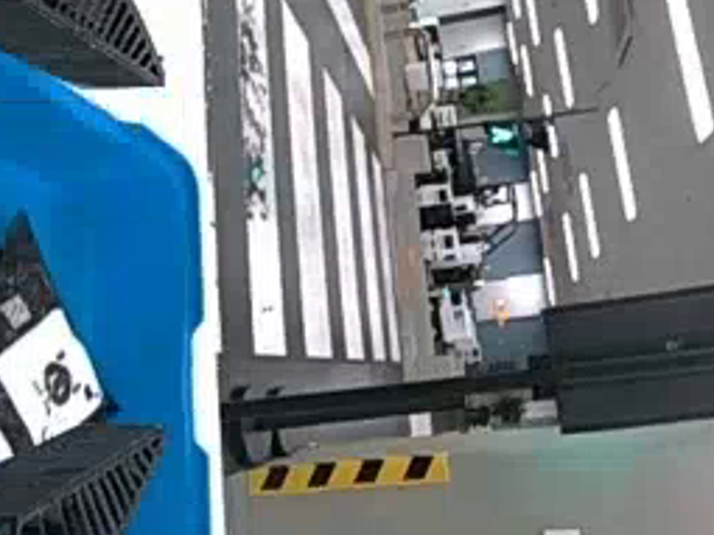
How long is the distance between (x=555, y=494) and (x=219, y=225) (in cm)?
163.3

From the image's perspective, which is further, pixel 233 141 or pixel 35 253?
pixel 233 141

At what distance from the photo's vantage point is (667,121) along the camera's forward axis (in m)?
4.91

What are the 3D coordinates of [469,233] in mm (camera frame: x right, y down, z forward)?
(1811, -544, 9719)

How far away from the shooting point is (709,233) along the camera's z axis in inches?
170.64

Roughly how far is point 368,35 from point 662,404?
6211 millimetres

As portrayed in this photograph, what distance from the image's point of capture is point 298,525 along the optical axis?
2376 millimetres

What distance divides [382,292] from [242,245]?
3201 millimetres

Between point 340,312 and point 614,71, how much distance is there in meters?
4.03

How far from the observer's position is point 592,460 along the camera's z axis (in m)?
2.15

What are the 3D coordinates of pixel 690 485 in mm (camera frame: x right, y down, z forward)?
(1156, 758, 2062)

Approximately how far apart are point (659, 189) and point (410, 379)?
3.27 metres

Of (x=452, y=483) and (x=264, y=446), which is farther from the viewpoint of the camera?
(x=264, y=446)

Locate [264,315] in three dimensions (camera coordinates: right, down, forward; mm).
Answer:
(-421, 218, 2835)

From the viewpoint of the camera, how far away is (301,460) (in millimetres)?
2513

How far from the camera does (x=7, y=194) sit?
1.203 ft

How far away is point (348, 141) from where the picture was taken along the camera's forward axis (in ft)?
16.84

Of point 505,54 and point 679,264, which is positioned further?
point 505,54

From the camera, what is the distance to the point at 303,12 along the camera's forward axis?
414.9 cm

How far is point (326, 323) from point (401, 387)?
2.19m

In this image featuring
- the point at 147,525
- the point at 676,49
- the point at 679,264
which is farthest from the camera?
the point at 679,264

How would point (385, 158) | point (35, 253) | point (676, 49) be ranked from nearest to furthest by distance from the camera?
point (35, 253) → point (676, 49) → point (385, 158)

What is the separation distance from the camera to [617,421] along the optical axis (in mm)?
1594
